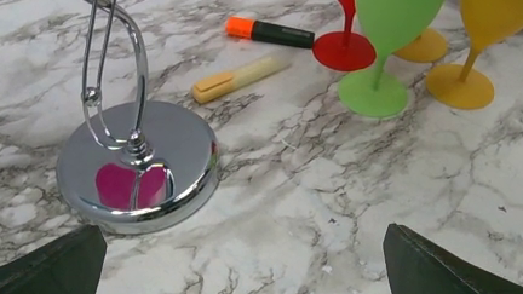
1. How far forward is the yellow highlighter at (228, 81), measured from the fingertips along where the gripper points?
31.5cm
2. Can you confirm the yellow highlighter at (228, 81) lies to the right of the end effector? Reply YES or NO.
NO
